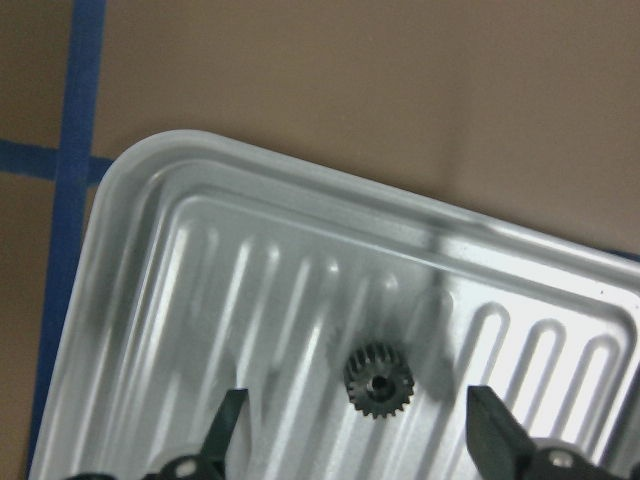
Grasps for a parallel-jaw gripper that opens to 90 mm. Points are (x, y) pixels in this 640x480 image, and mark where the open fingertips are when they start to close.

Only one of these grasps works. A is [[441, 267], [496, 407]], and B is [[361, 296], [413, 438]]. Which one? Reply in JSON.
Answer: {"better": "B", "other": "misses"}

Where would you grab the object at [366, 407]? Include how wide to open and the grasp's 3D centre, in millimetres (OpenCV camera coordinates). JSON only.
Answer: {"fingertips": [[314, 395], [437, 349]], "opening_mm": 43, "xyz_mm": [18, 44, 153]}

